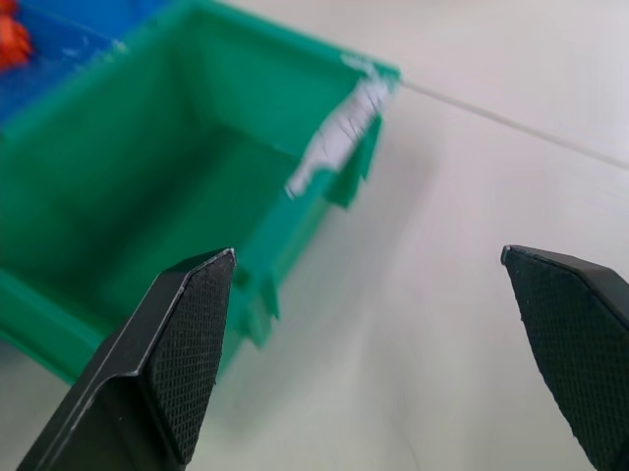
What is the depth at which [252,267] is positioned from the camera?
0.13m

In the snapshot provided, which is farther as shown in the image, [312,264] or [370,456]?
[312,264]

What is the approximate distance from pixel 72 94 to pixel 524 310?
0.614ft

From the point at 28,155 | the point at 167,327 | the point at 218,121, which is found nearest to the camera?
the point at 167,327

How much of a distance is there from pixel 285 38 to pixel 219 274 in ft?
0.47

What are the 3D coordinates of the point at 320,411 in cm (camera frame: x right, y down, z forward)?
(0.5, 8.0, 17.6)

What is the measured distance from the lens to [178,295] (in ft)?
0.22

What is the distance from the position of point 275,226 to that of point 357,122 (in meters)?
0.07

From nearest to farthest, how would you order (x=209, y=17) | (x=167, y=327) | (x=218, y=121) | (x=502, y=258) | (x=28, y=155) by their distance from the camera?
(x=167, y=327)
(x=502, y=258)
(x=28, y=155)
(x=209, y=17)
(x=218, y=121)

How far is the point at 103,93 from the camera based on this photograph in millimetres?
176

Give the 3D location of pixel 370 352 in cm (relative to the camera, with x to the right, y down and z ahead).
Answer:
(3.0, 5.8, 19.0)

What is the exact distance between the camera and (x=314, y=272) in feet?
0.69

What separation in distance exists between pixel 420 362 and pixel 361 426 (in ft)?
0.13

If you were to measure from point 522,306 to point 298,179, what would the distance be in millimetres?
89

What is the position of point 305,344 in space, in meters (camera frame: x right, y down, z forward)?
(-0.002, 0.054, 0.190)

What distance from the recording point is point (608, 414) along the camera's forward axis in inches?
2.54

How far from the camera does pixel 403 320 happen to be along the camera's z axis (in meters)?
0.20

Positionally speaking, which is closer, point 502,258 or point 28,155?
point 502,258

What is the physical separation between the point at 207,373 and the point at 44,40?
12.56 inches

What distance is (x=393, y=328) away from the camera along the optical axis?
0.20m

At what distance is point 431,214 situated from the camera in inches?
9.21

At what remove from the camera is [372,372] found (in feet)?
0.61

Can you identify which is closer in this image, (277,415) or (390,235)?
(277,415)
